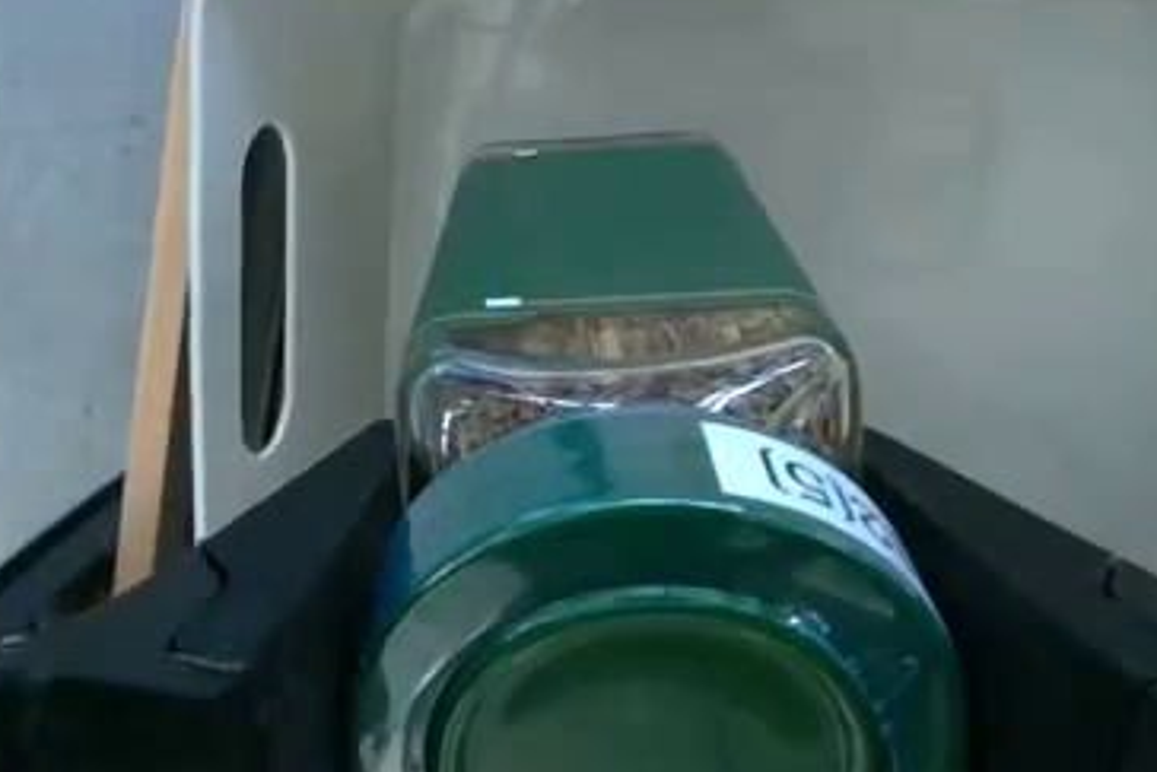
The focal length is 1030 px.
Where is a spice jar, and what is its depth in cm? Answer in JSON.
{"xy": [621, 297], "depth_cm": 9.5}
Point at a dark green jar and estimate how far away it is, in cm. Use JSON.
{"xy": [662, 662], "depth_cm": 6.7}
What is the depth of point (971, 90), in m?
0.20
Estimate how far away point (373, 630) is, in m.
0.07
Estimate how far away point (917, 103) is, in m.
0.21
